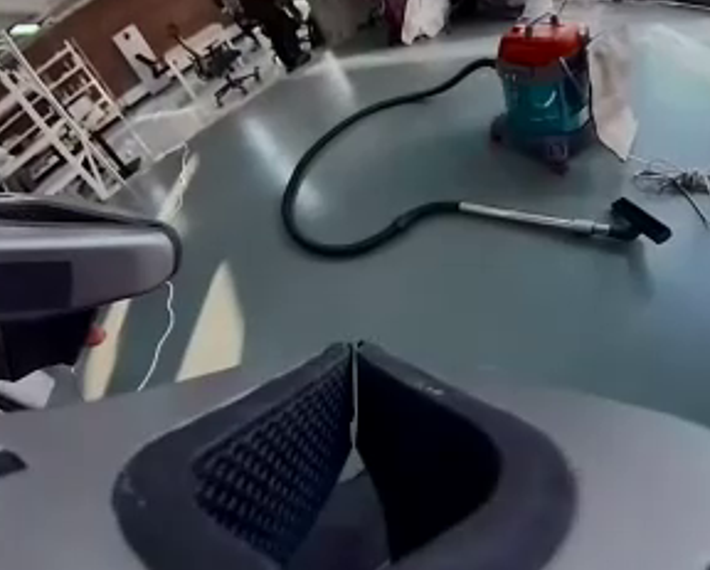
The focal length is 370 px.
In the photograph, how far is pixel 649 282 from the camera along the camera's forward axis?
822 millimetres

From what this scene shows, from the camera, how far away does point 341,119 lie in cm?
192.3

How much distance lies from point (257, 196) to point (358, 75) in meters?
1.169

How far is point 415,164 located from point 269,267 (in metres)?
0.713

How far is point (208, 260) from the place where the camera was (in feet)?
5.379

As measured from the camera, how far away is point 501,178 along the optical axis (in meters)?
1.215

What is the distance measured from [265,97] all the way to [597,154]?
2.469 m

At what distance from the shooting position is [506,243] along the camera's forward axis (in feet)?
3.524

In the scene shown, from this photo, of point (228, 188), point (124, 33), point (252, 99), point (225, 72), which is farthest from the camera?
point (124, 33)

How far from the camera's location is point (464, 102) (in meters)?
1.554

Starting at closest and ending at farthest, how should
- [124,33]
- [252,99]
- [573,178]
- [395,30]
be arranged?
1. [573,178]
2. [395,30]
3. [252,99]
4. [124,33]

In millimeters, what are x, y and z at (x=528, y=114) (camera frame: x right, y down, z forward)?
(584, -531, 1067)

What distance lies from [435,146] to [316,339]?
908 mm

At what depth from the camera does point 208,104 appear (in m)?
4.047

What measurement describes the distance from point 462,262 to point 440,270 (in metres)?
0.070

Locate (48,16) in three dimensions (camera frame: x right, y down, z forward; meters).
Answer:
(-5.883, -4.496, 4.501)

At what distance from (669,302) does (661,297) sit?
2.2cm

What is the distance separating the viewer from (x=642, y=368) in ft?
2.449

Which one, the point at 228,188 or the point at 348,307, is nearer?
the point at 348,307

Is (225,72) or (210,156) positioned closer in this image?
(210,156)

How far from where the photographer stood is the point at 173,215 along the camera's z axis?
6.678 feet

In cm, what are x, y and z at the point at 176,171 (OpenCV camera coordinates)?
(-130.0, -75.8, 244.6)

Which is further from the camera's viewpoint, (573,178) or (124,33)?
(124,33)
